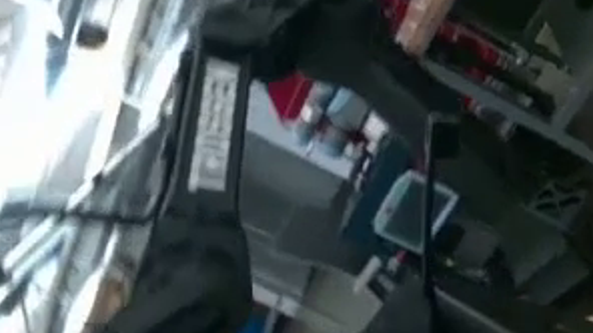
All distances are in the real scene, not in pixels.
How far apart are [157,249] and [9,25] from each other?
405.3 centimetres

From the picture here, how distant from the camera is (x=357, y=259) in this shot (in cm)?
299.2

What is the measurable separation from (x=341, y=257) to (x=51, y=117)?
223.8 cm

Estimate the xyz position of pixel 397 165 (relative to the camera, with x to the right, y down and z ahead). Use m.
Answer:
(0.382, -0.002, 2.406)

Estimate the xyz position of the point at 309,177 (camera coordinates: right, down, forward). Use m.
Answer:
(0.108, 0.084, 4.763)

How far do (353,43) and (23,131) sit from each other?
13.197ft

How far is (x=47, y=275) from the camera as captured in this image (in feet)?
13.335

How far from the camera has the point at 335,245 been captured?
308.2 cm

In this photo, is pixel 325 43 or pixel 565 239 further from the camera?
pixel 325 43

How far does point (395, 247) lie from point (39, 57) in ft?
8.379

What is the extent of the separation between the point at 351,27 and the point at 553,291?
23.0 cm

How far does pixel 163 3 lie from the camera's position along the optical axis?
15.725 feet

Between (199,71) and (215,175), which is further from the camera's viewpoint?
(199,71)

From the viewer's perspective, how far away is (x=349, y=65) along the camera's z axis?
46.7 centimetres

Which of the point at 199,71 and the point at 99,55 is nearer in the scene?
the point at 199,71

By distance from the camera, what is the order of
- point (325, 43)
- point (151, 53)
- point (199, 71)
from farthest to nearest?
point (151, 53)
point (325, 43)
point (199, 71)

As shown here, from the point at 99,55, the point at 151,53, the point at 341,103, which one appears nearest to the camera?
the point at 341,103

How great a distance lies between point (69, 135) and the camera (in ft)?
14.383

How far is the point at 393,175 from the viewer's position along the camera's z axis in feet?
7.932

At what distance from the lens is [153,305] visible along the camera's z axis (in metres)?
0.303

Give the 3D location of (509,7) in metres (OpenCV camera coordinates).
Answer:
(1.110, -0.826, 3.295)

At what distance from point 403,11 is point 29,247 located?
102.06 inches

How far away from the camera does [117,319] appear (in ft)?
0.982
